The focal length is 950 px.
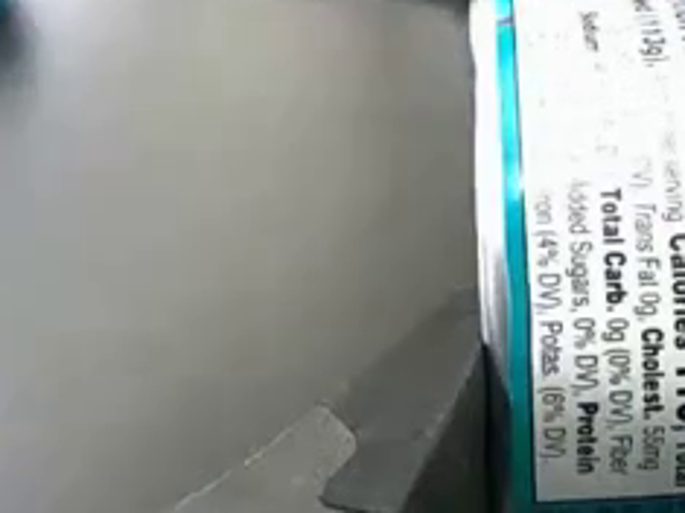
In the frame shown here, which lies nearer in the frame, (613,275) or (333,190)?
(613,275)

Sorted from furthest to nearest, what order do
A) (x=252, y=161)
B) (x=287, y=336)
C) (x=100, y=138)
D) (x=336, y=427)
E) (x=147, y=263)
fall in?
(x=100, y=138)
(x=252, y=161)
(x=147, y=263)
(x=287, y=336)
(x=336, y=427)

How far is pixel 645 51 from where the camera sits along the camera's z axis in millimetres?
93

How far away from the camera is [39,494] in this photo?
261 millimetres

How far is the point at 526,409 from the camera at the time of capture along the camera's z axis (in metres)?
0.087

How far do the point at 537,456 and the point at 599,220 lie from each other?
0.023 metres

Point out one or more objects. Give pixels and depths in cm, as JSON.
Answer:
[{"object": "can", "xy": [642, 287], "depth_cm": 8.6}]

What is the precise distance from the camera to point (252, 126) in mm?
366

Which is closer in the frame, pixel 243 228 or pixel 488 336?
pixel 488 336

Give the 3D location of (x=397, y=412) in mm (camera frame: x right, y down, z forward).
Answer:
(5, 12, 76)

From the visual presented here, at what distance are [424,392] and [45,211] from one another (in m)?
0.296

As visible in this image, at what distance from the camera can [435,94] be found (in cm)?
35.7

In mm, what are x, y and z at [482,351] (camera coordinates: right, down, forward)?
(13, 9, 88)

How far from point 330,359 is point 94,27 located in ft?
0.831

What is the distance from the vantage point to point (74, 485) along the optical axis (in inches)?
10.27

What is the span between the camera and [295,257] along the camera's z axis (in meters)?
0.305

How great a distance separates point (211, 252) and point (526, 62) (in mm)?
229

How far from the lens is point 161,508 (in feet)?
0.814
